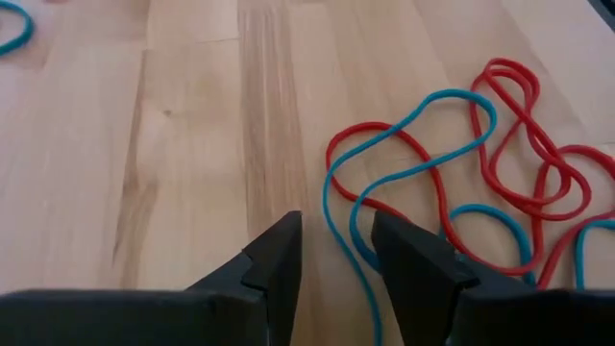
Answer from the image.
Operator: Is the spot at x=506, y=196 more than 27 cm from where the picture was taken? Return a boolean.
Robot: false
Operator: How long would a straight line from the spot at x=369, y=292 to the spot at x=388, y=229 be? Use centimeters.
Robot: Around 2.4 cm, point to point.
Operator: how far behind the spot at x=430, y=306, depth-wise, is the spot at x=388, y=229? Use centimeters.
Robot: Approximately 2.2 cm.
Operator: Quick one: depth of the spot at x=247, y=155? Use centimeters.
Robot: 12.3 cm.
